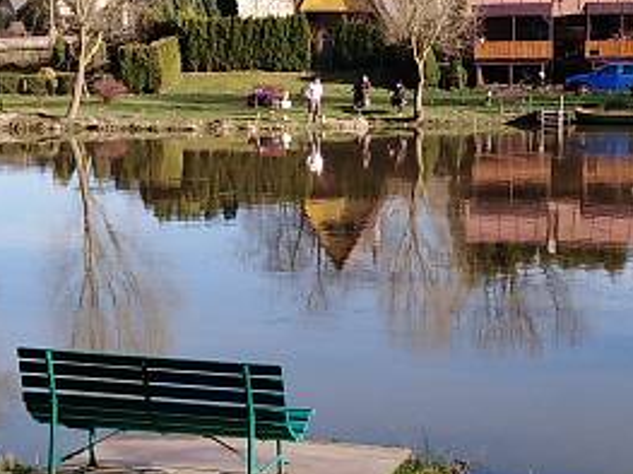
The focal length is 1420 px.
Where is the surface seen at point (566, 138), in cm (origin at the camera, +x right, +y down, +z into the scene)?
(772, -305, 4379)

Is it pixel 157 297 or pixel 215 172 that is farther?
pixel 215 172

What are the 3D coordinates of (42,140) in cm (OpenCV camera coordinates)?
(-840, -295, 4325)

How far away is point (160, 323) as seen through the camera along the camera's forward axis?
51.9 ft

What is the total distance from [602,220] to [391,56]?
38593mm

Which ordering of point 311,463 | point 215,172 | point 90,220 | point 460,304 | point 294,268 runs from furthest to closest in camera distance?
point 215,172
point 90,220
point 294,268
point 460,304
point 311,463

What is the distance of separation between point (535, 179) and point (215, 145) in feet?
43.3

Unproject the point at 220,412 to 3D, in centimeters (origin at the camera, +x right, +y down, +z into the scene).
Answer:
(-55, 100, 811)

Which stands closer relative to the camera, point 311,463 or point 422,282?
point 311,463

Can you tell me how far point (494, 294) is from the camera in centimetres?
1747

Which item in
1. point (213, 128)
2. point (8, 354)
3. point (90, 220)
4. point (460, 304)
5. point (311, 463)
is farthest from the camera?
point (213, 128)

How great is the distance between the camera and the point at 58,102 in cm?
5173

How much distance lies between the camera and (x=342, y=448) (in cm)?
945

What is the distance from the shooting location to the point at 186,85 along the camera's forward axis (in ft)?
196

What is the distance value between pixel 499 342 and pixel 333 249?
23.3ft

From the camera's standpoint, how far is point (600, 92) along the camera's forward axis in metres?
55.2

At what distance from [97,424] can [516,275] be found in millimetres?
11337

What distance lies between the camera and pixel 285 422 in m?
8.06

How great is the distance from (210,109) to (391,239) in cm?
2980

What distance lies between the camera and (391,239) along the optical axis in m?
22.4

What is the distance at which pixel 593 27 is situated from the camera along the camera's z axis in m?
61.2

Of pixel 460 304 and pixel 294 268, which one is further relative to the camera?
pixel 294 268

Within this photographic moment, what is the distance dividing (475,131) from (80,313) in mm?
31073
